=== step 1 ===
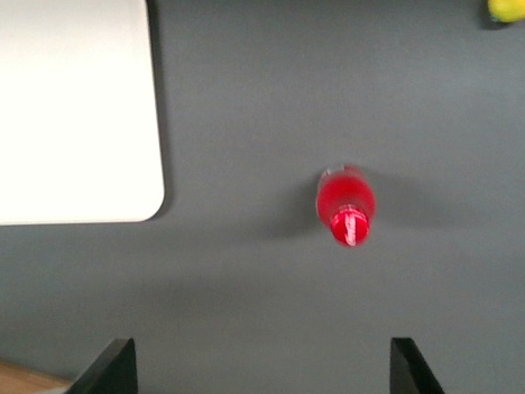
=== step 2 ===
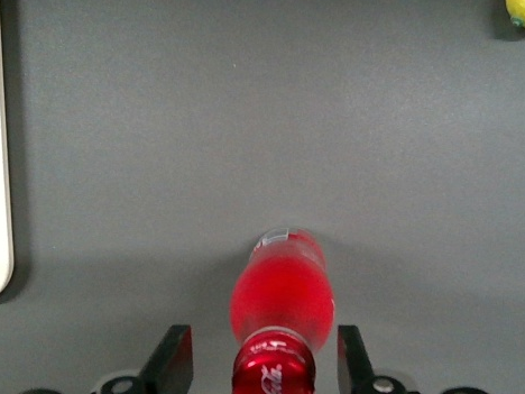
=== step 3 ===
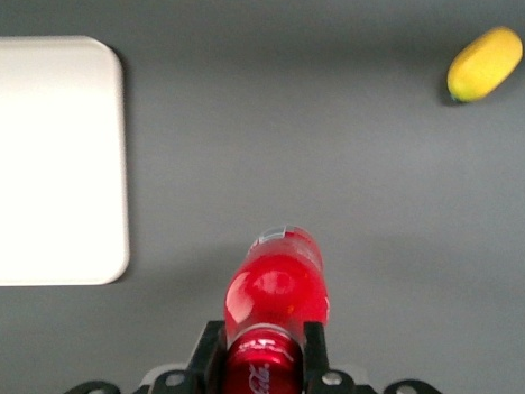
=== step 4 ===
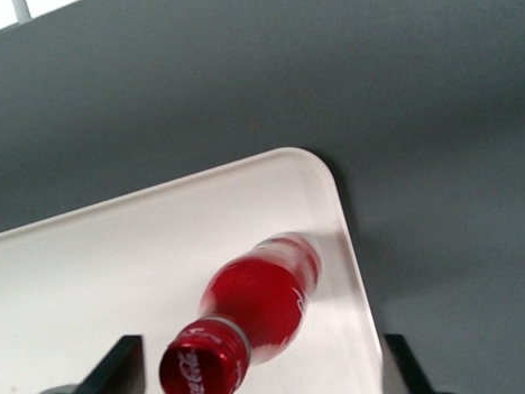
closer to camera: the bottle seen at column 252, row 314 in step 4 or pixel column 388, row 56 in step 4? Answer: It's the bottle seen at column 252, row 314 in step 4.
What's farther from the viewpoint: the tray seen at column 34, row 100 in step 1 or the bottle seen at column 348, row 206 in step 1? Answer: The more distant is the tray.
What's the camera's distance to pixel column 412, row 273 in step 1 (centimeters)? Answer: Roughly 48.9cm from the viewpoint.
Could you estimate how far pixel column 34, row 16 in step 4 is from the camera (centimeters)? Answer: Estimated at 37.0cm.
